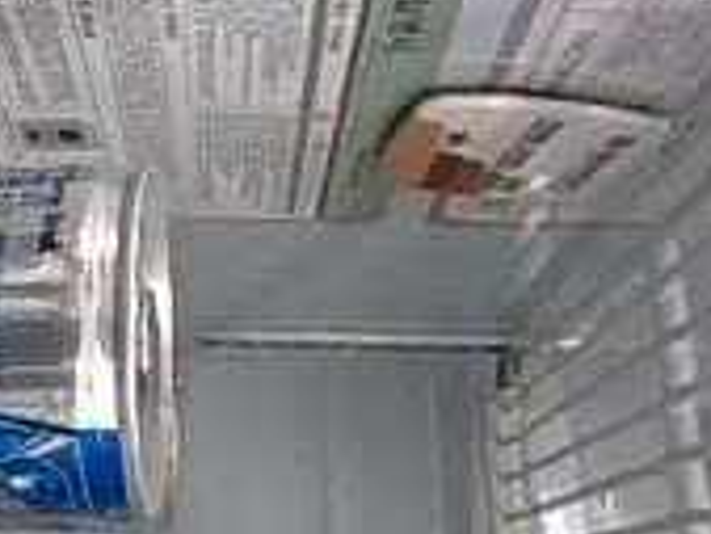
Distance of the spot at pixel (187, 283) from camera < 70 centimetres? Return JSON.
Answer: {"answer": true}
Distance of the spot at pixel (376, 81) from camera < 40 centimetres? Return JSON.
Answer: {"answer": true}
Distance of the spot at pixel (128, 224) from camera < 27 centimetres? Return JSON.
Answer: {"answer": true}
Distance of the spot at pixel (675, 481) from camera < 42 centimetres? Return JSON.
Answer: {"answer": true}
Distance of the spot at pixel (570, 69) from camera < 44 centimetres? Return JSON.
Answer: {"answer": true}
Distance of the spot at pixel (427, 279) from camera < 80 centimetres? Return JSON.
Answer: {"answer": true}
